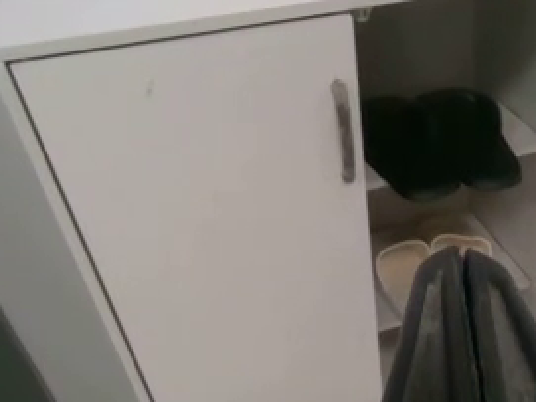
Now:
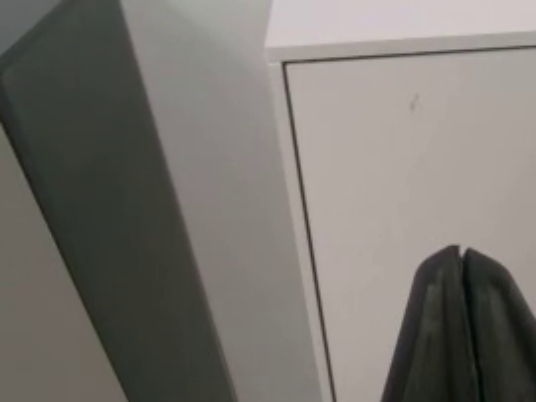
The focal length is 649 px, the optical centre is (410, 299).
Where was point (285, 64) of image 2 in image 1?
[9, 64]
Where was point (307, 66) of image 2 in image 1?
[33, 64]
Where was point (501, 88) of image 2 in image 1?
[230, 66]
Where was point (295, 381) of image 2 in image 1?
[128, 396]
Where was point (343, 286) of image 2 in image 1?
[125, 275]
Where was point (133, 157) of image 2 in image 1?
out of view
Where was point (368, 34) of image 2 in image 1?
[89, 28]
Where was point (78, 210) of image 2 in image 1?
out of view
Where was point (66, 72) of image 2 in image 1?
out of view
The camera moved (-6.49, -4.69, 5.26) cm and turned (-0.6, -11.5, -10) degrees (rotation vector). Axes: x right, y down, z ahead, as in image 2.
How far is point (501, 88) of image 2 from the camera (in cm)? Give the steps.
In image 1: (230, 66)
Lens distortion: small
With the camera's turn undone = (230, 66) rotated by (0.6, 11.5, 10) degrees = (406, 49)
Disparity in x = 406 - 501 = -95 px
Pixels from centre = 406 - 410 = -4 px
Depth = (focal length × move right - pixels from centre × move ahead) / disparity = (649 × (-6.49) - (-4) × 5.26) / (-95) = (-4212.01 - (-21.04)) / (-95) = -4190.97 / (-95) = 44.1 cm
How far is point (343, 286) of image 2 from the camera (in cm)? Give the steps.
In image 1: (125, 275)
Lens distortion: small
With the camera's turn undone = (125, 275) rotated by (0.6, 11.5, 10) degrees = (277, 235)
Disparity in x = 277 - 343 = -66 px
Pixels from centre = 277 - 410 = -133 px
Depth = (focal length × move right - pixels from centre × move ahead) / disparity = (649 × (-6.49) - (-133) × 5.26) / (-66) = (-4212.01 - (-699.58)) / (-66) = -3512.43 / (-66) = 53.2 cm
